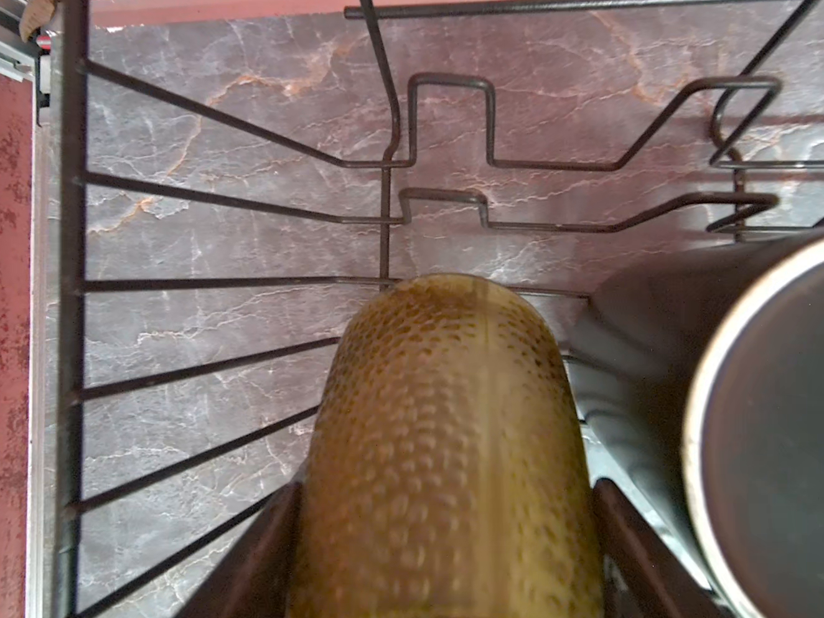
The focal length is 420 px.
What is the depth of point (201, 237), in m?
0.22
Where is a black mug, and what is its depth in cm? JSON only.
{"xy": [811, 379], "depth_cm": 7.6}
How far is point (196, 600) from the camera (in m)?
0.06
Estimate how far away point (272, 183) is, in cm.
21.6
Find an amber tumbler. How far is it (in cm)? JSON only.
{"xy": [446, 545], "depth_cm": 6.3}
